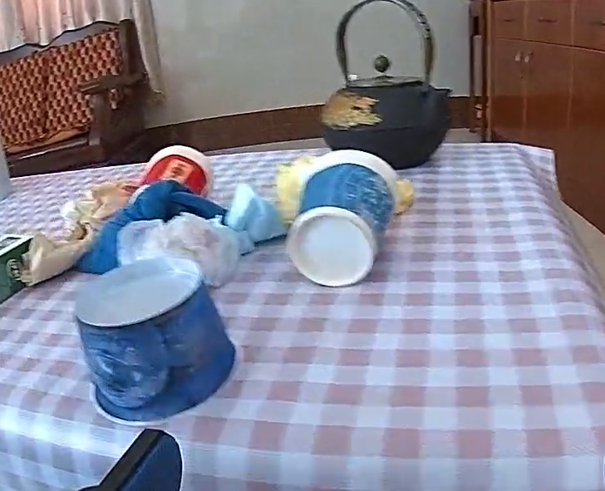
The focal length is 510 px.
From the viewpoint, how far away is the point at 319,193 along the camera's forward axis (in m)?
0.325

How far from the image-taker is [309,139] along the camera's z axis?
2.815m

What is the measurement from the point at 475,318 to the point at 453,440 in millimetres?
93

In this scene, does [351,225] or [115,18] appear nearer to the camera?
[351,225]

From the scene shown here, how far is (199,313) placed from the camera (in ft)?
0.761

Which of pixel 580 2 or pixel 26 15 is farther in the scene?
pixel 26 15

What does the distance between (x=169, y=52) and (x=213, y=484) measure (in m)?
2.790

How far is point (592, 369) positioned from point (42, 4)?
10.393 feet

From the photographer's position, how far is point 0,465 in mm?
252

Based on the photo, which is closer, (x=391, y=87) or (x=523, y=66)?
(x=391, y=87)

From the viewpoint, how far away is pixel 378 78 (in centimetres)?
54.8

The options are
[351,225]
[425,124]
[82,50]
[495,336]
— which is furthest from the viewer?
[82,50]

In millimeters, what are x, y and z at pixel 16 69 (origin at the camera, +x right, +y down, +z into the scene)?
(-1685, -1021, 2490)

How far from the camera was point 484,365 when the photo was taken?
0.743 feet

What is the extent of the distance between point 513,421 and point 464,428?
21mm

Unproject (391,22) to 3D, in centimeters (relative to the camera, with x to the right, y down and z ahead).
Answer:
(43.9, -121.0, 254.3)

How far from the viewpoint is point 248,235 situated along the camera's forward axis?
1.248ft

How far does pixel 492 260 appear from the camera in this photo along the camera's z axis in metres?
0.323

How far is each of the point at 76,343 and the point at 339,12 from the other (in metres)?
2.601

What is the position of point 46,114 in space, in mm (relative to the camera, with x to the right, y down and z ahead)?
(-1441, -734, 2514)

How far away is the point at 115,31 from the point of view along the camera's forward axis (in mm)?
2444

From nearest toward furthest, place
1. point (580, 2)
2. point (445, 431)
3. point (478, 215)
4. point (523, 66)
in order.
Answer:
point (445, 431) → point (478, 215) → point (580, 2) → point (523, 66)

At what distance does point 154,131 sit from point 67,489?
2.788 meters
